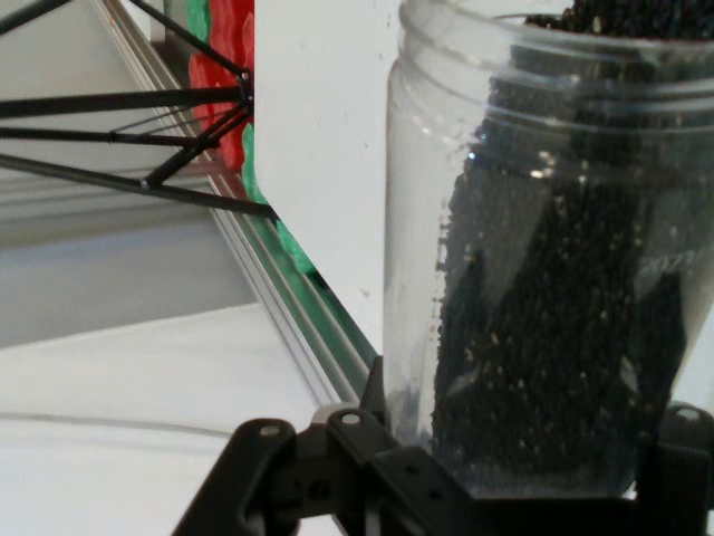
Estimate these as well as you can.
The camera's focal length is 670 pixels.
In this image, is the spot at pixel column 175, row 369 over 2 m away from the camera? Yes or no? no
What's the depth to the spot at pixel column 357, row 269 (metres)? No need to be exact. I'd say 0.58 m.
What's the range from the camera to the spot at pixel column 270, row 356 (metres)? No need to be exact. The spot at pixel column 270, row 356 sits about 0.84 m away.
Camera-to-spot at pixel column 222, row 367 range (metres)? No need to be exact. It's roughly 0.82 m from the lens.
